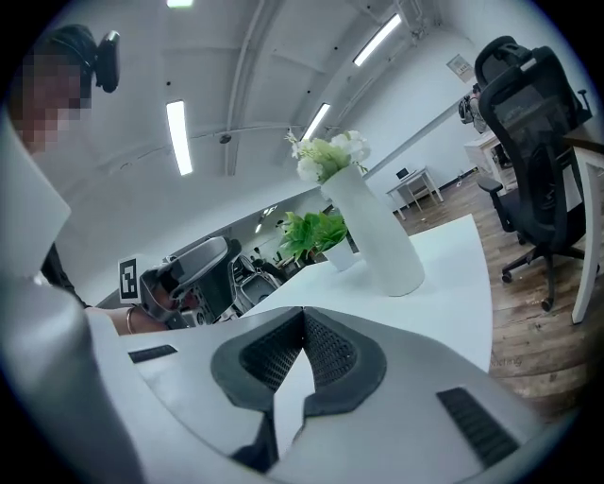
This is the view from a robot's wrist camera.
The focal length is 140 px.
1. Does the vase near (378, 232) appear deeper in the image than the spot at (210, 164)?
No.
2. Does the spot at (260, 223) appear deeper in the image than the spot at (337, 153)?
Yes.
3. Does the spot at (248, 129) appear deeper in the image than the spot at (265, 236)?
No.
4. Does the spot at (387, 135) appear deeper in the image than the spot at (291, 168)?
No.
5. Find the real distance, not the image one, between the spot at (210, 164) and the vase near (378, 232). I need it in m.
Roughly 3.86 m.
